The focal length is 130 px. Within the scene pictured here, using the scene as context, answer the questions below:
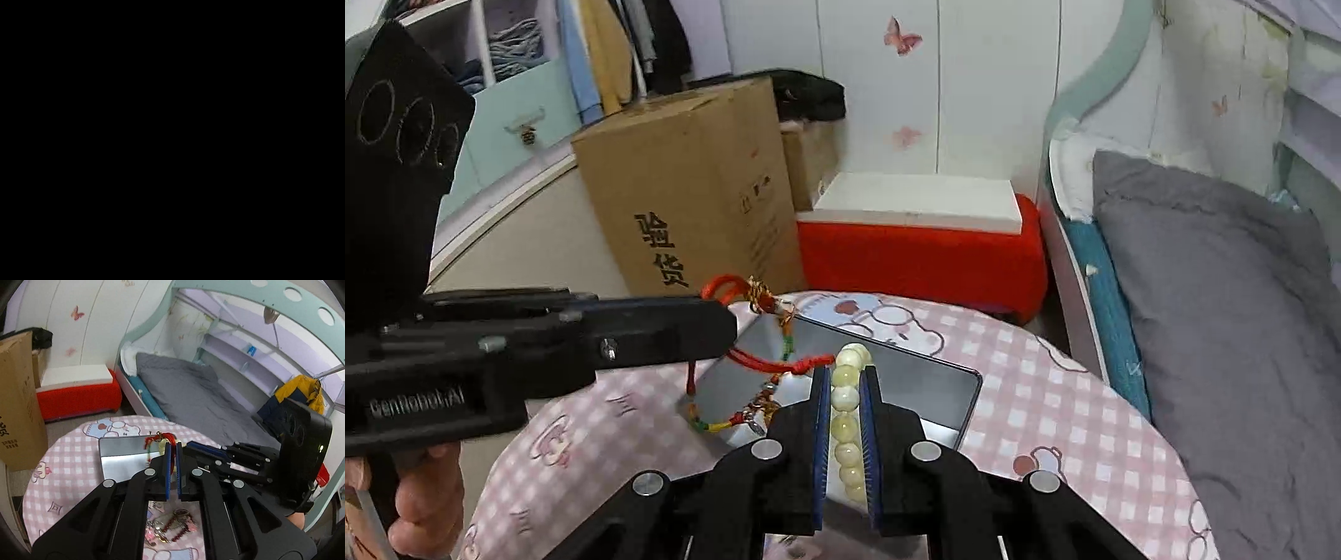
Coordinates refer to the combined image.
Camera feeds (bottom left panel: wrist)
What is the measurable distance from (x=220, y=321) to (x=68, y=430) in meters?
2.221

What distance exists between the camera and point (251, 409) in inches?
54.57

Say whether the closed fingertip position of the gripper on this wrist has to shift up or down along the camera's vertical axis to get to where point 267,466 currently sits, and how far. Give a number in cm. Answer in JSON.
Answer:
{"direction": "down", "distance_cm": 2.8}

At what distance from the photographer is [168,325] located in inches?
48.99

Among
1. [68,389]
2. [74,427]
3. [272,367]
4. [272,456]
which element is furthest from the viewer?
[272,367]

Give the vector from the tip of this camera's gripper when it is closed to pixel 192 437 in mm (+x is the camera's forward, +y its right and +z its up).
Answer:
(240, 55, -37)

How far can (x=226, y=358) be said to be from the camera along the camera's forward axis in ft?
4.968

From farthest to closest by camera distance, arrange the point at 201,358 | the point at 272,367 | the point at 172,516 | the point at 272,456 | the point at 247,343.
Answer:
the point at 201,358 > the point at 247,343 > the point at 272,367 > the point at 172,516 > the point at 272,456

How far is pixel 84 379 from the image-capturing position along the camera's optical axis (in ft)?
2.754

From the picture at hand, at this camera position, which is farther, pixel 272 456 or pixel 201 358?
pixel 201 358

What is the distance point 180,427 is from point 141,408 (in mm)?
592

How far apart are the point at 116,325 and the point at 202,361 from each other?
4.303ft

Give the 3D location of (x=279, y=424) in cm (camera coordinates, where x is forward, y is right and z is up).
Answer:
(100.8, 104.2, -11.1)

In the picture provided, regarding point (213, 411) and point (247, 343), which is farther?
point (247, 343)

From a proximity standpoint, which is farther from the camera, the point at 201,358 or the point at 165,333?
the point at 201,358

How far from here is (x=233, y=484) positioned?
2.55 inches

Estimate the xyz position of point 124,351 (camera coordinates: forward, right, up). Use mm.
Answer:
(1110, -463, 584)

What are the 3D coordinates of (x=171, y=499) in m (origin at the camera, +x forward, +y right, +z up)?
(0.212, -0.005, -0.163)

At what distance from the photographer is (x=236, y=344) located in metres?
1.377

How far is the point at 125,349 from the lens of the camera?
3.674 feet

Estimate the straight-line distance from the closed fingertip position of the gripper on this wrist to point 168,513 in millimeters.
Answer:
155

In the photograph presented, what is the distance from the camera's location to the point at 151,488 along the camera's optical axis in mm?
70

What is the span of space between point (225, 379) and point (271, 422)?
2.713 ft

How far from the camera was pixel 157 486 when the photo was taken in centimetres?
7.2

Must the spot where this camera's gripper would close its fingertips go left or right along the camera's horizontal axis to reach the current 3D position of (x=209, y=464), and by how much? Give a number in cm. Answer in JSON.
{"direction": "right", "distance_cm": 3.8}

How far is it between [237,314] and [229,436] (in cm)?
160.7

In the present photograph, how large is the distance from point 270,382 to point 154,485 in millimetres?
1583
